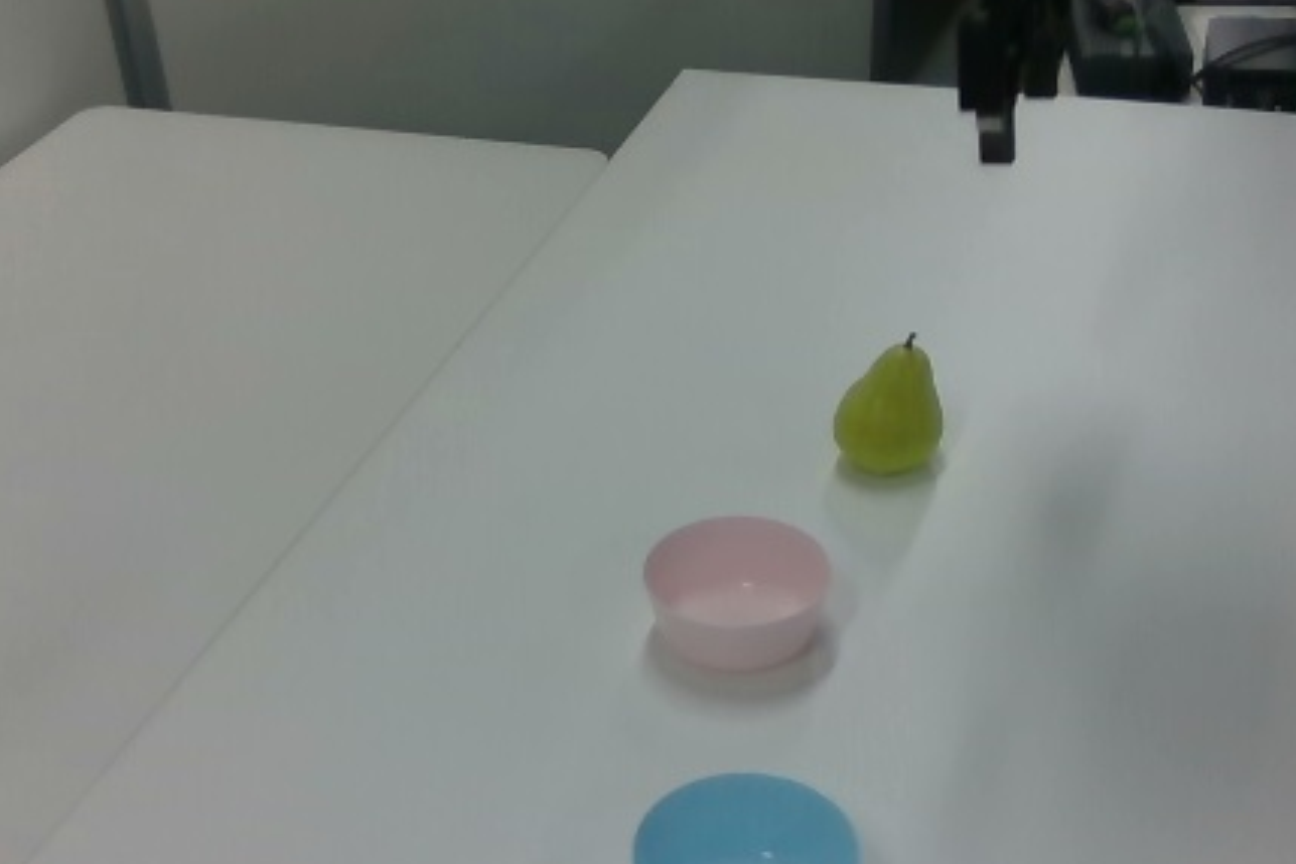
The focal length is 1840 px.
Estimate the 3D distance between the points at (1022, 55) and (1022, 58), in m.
0.002
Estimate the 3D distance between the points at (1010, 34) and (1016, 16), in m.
0.011
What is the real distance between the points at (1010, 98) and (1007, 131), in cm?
2.5
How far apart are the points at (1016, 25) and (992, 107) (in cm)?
5.4
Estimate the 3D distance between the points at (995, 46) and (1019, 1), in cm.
4.7
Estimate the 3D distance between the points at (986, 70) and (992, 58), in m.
0.008
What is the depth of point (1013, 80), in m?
1.119
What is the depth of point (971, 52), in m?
1.095
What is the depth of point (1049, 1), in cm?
113.5
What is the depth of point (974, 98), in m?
1.114
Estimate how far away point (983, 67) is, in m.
1.095
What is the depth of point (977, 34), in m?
1.087
